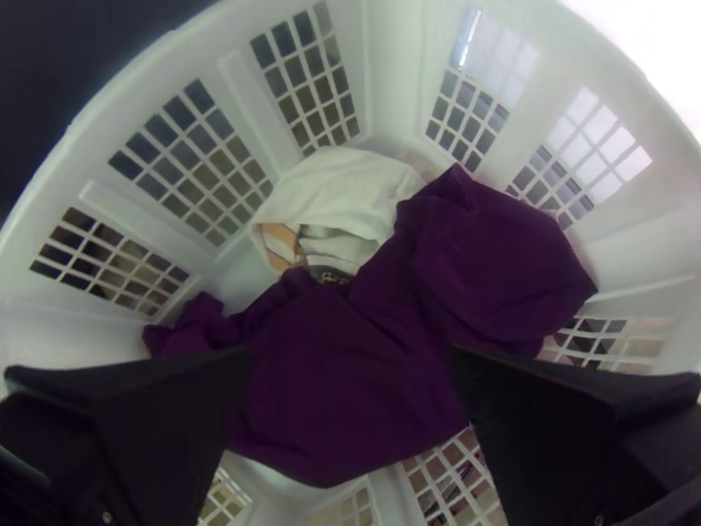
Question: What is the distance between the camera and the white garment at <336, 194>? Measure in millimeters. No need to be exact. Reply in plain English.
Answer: I'd estimate 363 mm.

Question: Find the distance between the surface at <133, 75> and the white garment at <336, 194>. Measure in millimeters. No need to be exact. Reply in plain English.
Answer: About 241 mm apart.

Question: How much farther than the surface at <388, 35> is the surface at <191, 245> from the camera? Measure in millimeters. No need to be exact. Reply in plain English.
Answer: About 71 mm further away.

